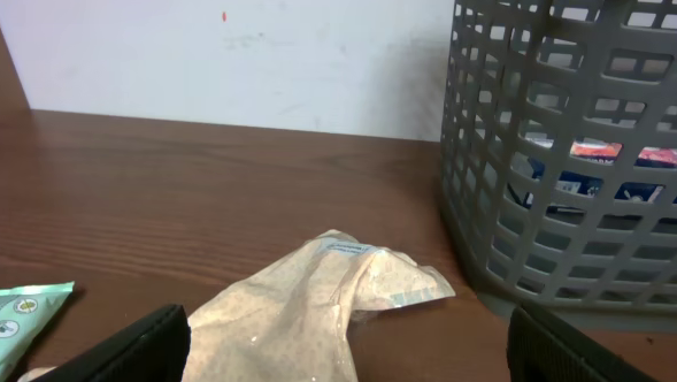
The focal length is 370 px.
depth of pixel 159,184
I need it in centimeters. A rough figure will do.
About 45 cm

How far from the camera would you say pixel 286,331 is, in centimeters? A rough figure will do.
About 25 cm

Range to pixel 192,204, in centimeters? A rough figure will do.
About 42 cm

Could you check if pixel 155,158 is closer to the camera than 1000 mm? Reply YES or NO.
YES

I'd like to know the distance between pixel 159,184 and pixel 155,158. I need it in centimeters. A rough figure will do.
About 7 cm

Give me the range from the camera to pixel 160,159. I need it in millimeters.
About 504 mm

